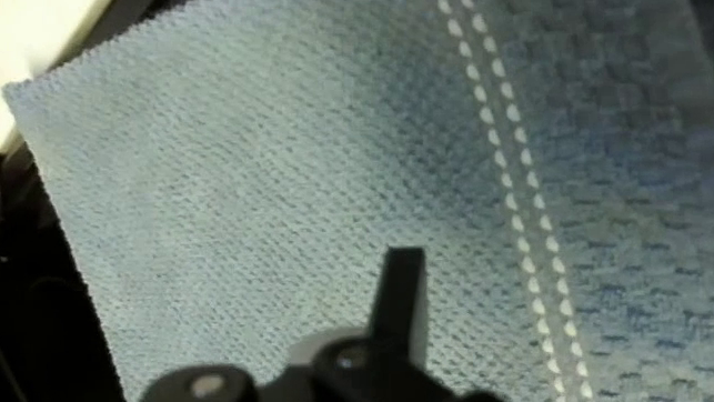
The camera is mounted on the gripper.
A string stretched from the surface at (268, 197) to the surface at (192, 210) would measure 4.7 centimeters.
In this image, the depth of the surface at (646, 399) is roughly 18.7 centimeters.
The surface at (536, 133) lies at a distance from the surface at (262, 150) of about 11.0 centimeters.
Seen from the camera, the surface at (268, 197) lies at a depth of 27.3 centimeters.
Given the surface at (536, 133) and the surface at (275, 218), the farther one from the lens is the surface at (275, 218).
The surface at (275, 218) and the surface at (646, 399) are 13.6 centimeters apart.
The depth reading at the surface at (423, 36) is 19.4 centimeters.
